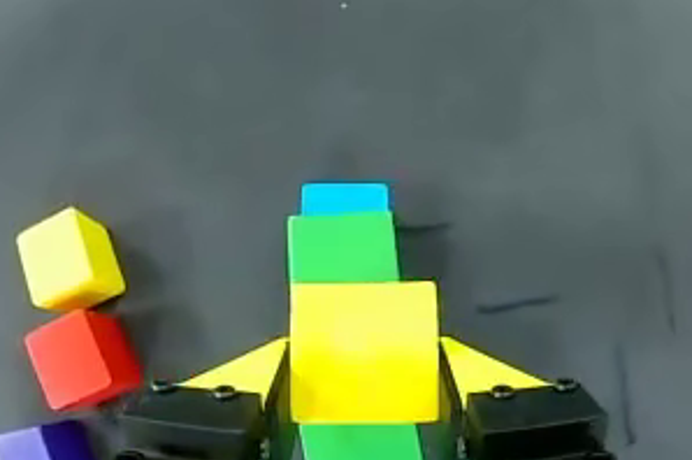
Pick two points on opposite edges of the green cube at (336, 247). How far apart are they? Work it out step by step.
Physical size ~ 2.9 cm
Endpoints: (289, 247), (395, 247)
Size in pixels = 395 - 289 = 106 px
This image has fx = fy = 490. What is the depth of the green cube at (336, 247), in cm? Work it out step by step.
Distance from the camera = focal length * physical size / size in pixels = 490 * 2.9 / 106 = 13.4 cm
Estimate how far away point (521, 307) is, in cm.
18.8
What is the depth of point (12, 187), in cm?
18.8
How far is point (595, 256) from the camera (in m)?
0.20
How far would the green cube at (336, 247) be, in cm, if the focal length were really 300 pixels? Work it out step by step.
Distance from the camera = focal length * physical size / size in pixels = 300 * 2.9 / 106 = 8.2 cm
